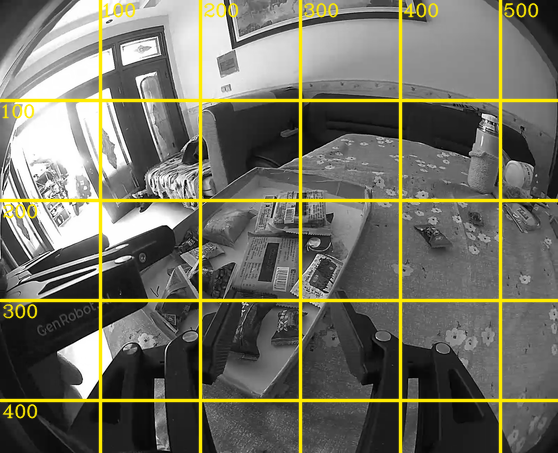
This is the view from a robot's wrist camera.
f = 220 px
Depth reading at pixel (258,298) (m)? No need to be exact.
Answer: Approximately 0.2m.
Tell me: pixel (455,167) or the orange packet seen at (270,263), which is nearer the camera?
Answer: The orange packet seen at (270,263), I think.
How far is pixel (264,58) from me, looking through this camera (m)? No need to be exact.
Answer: 1.6m.
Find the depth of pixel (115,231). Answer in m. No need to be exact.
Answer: Its depth is about 2.1m.
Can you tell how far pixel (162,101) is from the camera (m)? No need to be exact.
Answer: It's about 2.3m away.
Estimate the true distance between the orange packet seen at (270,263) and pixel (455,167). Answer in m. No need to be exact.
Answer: Approximately 0.6m.
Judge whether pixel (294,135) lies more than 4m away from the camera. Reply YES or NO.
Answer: NO
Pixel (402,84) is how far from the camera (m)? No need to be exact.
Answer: About 1.1m from the camera.
